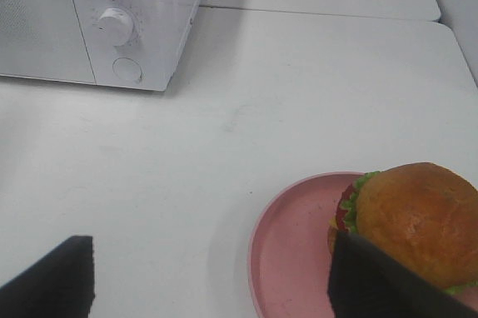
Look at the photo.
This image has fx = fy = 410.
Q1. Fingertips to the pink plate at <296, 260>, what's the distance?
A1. It's 28.2 centimeters.

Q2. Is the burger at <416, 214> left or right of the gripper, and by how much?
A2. Roughly 14.3 centimeters to the right.

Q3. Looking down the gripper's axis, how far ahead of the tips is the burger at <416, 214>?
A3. About 15.1 centimeters.

